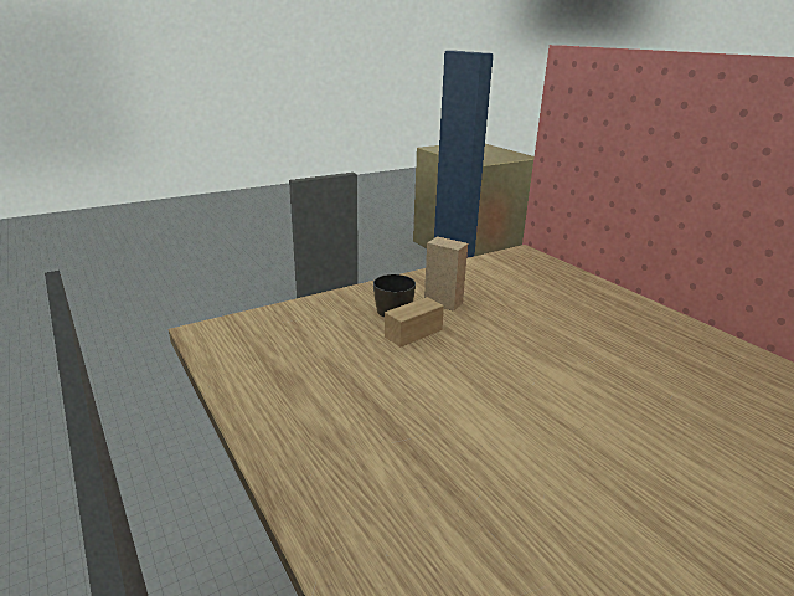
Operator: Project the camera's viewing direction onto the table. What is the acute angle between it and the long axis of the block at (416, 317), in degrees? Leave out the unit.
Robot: 50
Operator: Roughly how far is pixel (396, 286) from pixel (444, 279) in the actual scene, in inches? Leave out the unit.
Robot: 3.9
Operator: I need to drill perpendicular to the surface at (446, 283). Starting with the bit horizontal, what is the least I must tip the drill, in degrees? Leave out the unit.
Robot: 0
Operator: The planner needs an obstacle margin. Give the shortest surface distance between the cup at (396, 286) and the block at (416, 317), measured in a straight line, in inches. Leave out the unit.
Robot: 1.1
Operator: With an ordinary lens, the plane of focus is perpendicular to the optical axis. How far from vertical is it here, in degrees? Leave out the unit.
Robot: 26
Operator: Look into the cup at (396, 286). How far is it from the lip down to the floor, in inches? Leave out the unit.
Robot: 2.2
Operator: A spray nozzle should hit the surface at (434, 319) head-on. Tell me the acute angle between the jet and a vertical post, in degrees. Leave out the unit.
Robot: 90
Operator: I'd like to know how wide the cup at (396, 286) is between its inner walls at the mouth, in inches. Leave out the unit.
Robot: 3.0
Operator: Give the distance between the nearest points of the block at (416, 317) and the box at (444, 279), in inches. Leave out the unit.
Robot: 2.6
